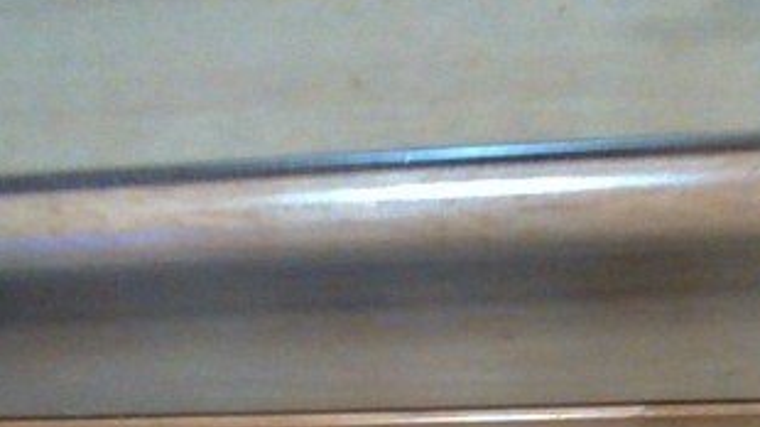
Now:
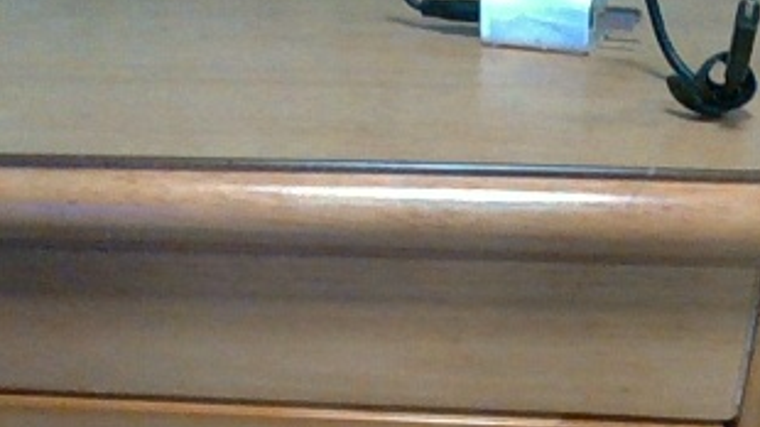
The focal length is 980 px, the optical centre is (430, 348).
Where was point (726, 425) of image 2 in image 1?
out of view
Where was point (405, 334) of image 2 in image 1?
[443, 339]
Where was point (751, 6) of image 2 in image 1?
out of view
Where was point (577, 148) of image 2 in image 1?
[660, 95]
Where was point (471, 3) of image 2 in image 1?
out of view
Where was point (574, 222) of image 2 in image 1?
[665, 218]
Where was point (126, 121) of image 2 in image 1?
[41, 96]
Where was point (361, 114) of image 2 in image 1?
[353, 49]
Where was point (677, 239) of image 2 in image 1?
out of view
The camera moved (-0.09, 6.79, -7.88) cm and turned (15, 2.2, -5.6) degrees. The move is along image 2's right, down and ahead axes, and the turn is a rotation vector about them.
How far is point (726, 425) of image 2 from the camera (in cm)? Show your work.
Same point in image 1: out of view, so can't triangulate
Depth by eye ≈ 34.1 cm
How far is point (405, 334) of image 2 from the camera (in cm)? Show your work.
Same point in image 1: (443, 339)
Lens distortion: small
Corrected for the turn = (443, 339) rotated by (-15, -2.2, 5.6) degrees = (393, 600)
Disparity in y = 600 − 334 = 266 px
Pixels from centre = 600 − 348 = 252 px
Depth = (focal length × move down − pixels from centre × move ahead) ÷ disparity = (980 × 6.79 − 252 × (-7.88)) ÷ 266 = (6654.2 − (-1985.76)) ÷ 266 = 8639.96 ÷ 266 = 32.5 cm
